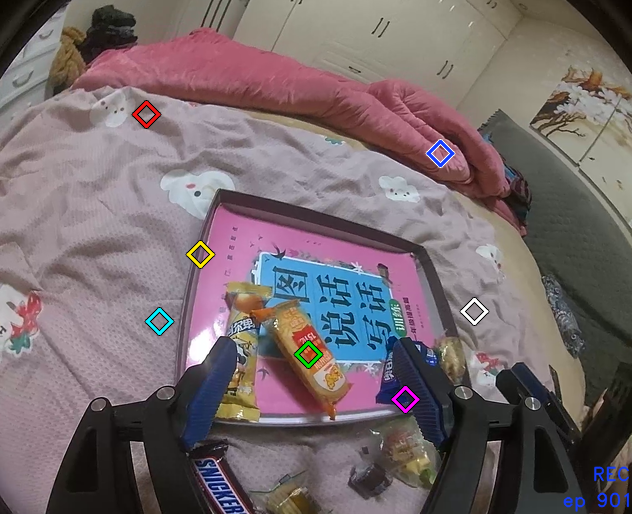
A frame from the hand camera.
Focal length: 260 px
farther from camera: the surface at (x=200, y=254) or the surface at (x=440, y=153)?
the surface at (x=440, y=153)
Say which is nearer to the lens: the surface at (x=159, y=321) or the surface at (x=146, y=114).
the surface at (x=159, y=321)
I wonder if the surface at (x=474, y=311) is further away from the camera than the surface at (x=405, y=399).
yes
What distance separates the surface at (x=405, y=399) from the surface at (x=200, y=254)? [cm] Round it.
about 24 centimetres
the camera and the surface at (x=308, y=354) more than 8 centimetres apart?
yes
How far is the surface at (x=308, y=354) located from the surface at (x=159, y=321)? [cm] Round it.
about 12 centimetres
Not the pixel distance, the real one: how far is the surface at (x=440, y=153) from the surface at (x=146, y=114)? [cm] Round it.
about 84 centimetres
